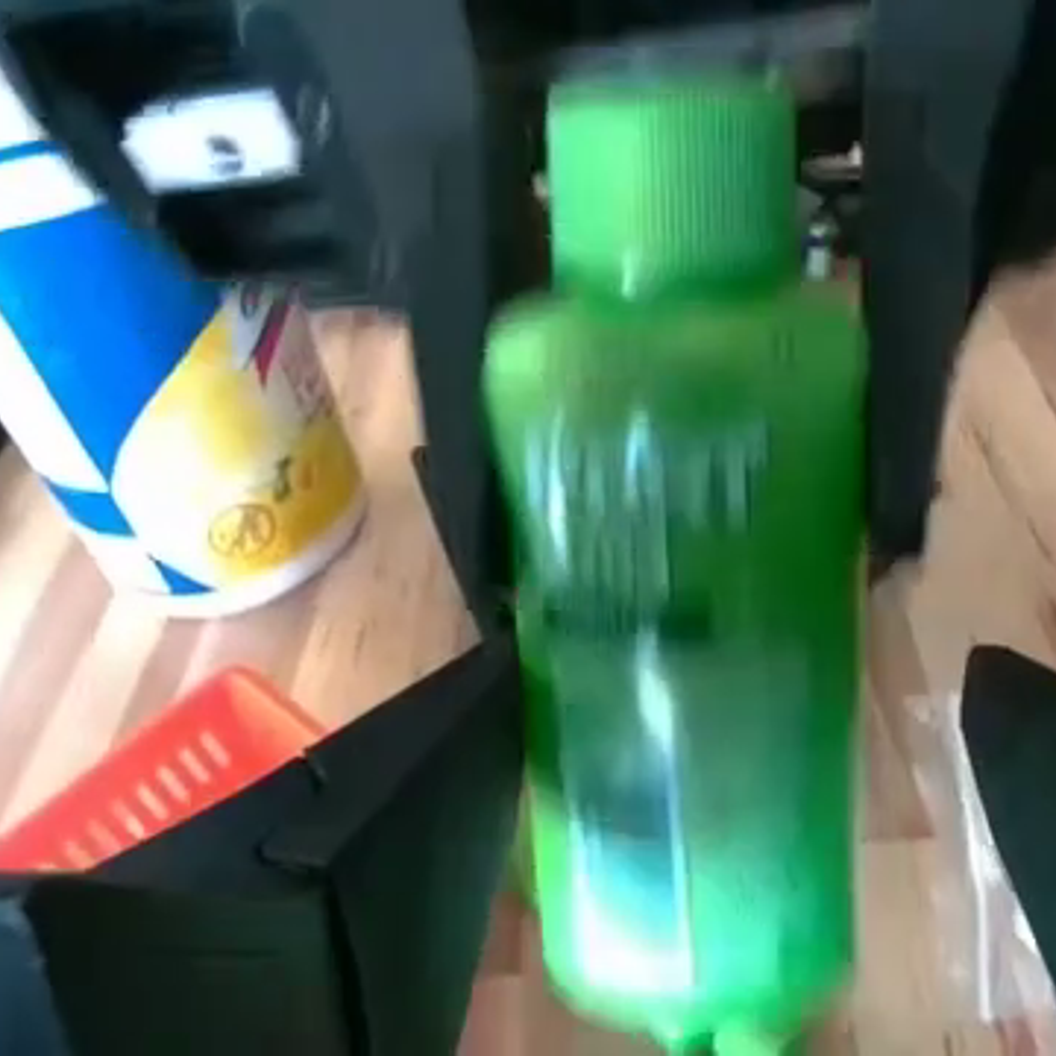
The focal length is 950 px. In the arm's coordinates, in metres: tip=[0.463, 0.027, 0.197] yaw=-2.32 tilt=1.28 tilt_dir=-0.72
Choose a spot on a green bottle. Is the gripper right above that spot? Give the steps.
Green bottle: at (676, 371)
Spot straight below the gripper: (754, 701)
Offset right in the image ≈ -0.005 m
Offset up in the image ≈ -0.003 m
Image right, in the arm's axes = (cos(yaw), sin(yaw)) = (cos(-2.32), sin(-2.32)) = (-0.681, -0.732)
Image up, in the arm's axes = (-sin(yaw), cos(yaw)) = (0.732, -0.681)
Move = offset right × image right + offset up × image up = -0.005 × (-0.681, -0.732) + (-0.003) × (0.732, -0.681) = (0.001, 0.006) m
Goal = tip + move = (0.463, 0.027) + (0.001, 0.006) = (0.464, 0.033) m
Distance to move = √(0.001² + 0.006²) = 0.006 m
Lined up (within 0.02 m)? 0.006 < 0.02, so yes
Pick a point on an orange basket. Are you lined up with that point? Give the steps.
Orange basket: at (233, 731)
Spot straight below the gripper: (754, 701)
Offset right in the image ≈ -0.149 m
Offset up in the image ≈ 0.109 m (measured in the arm's xy plane; from this camera angle, the point appears below the landing spot)
Image right, in the arm's axes = (cos(yaw), sin(yaw)) = (cos(-2.32), sin(-2.32)) = (-0.681, -0.732)
Image up, in the arm's axes = (-sin(yaw), cos(yaw)) = (0.732, -0.681)
Move = offset right × image right + offset up × image up = -0.149 × (-0.681, -0.732) + 0.109 × (0.732, -0.681) = (0.181, 0.035) m
Goal = tip + move = (0.463, 0.027) + (0.181, 0.035) = (0.644, 0.062) m
Distance to move = √(0.181² + 0.035²) = 0.184 m
Lined up (within 0.02 m)? 0.184 ≥ 0.02, so no
